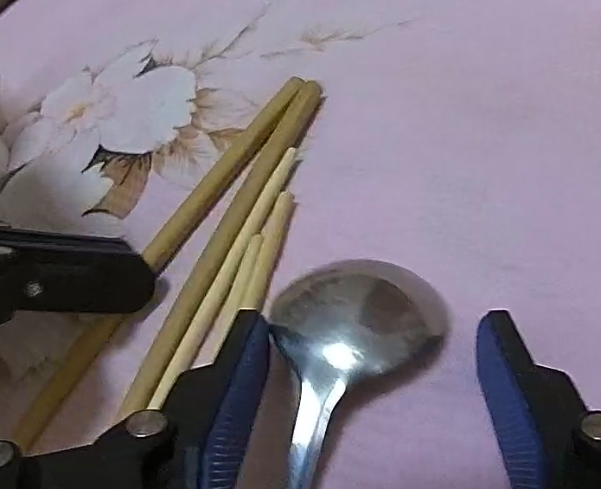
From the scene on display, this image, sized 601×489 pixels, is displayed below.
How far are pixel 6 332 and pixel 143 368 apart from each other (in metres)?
0.061

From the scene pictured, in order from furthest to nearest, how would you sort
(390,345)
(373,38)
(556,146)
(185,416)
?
(373,38) > (556,146) > (390,345) > (185,416)

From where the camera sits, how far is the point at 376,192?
15.9 cm

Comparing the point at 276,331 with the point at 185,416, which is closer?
the point at 185,416

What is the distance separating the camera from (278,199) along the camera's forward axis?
0.164 metres

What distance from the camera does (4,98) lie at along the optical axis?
255 millimetres

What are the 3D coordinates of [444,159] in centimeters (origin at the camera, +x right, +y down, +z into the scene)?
(4.5, -2.6, 15.9)

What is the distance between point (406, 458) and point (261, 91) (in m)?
0.145

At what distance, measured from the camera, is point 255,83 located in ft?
0.672

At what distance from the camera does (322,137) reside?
0.179 m

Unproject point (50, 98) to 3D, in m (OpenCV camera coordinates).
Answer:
(-0.127, -0.069, 0.238)

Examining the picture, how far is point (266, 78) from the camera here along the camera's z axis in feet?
0.672

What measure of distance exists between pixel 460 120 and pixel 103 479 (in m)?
0.148

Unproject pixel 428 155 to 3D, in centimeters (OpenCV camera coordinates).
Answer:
(4.0, -2.8, 16.2)

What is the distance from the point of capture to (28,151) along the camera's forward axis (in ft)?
0.710

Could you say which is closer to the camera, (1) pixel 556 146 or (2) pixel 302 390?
(2) pixel 302 390

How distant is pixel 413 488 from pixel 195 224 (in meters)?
0.105

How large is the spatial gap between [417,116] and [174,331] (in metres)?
0.105

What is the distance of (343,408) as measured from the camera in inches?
4.83

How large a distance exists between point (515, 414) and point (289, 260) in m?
0.081

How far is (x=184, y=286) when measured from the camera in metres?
0.153

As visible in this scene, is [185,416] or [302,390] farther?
[302,390]

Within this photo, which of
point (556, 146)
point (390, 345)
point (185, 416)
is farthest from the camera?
point (556, 146)
